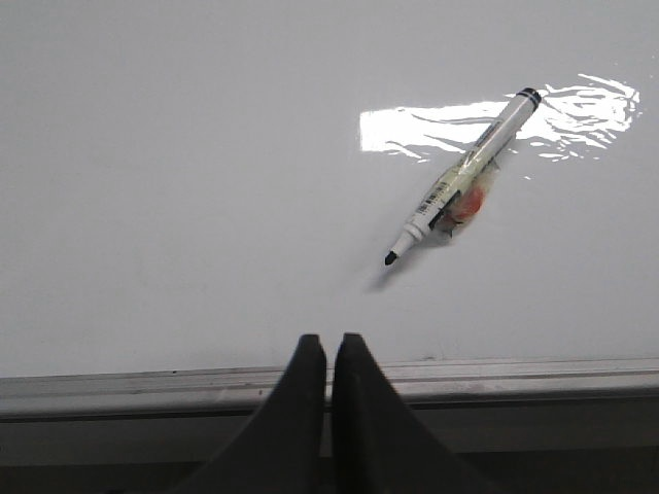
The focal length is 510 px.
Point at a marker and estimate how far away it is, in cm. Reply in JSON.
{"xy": [454, 184], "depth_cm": 28.6}
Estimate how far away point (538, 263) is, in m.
0.297
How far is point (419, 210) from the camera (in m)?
0.284
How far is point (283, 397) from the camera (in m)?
0.084
